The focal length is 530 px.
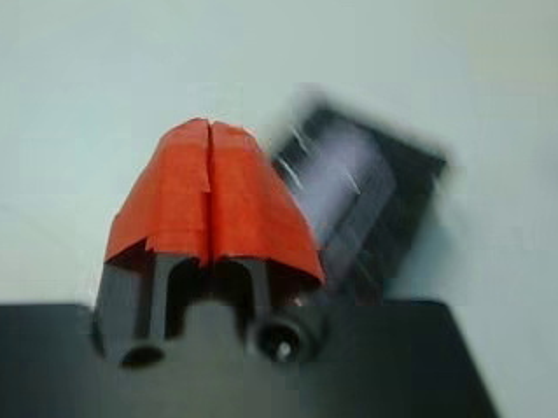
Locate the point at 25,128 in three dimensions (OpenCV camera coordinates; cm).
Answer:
(-8.1, -2.6, 15.9)

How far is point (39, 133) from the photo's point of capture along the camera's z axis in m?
0.159

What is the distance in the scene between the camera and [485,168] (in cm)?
18.3

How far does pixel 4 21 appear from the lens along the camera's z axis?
0.618ft

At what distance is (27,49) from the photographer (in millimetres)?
181

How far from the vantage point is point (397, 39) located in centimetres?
21.8

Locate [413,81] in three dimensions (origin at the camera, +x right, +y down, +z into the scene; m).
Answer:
(0.050, -0.048, 0.203)

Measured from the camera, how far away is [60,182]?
0.149 meters

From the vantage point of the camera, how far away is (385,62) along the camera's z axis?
0.207 meters

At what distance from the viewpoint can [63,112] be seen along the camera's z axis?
0.543 ft

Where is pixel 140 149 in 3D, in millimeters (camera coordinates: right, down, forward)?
(-44, -19, 162)

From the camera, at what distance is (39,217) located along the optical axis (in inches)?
5.55
